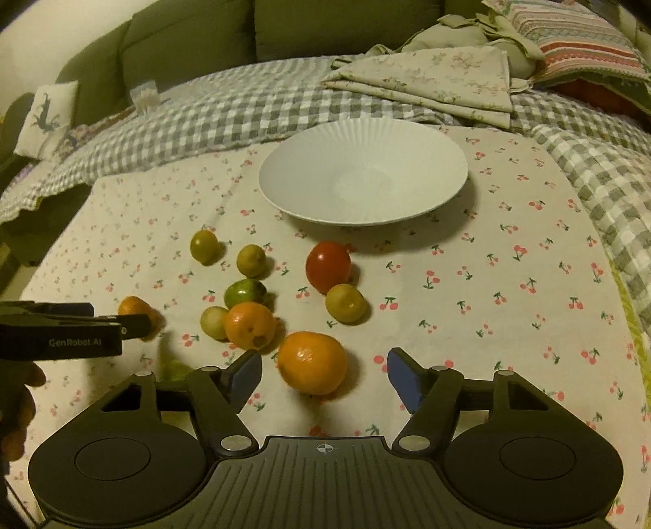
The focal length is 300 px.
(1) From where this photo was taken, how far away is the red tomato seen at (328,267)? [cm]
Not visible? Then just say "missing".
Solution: 21.9
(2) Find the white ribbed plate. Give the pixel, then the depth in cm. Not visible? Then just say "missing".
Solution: (362,179), 32.1 centimetres
